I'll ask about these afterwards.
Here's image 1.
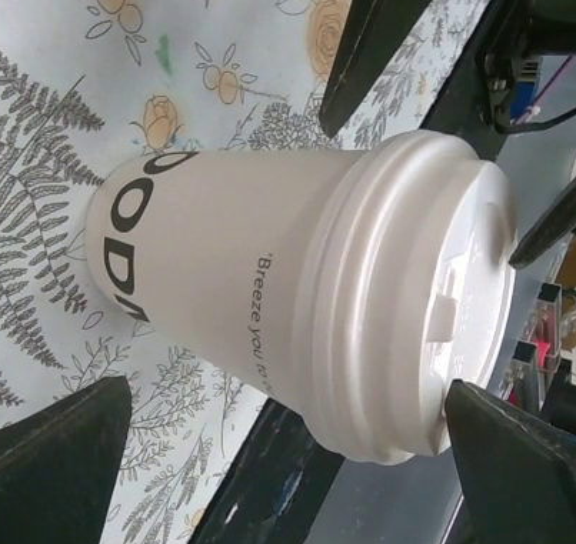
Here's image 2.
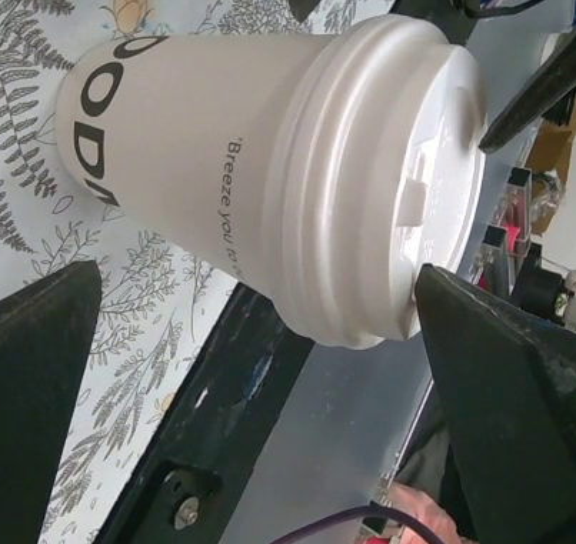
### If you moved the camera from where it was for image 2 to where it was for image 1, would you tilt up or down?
up

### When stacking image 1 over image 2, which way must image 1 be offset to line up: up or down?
up

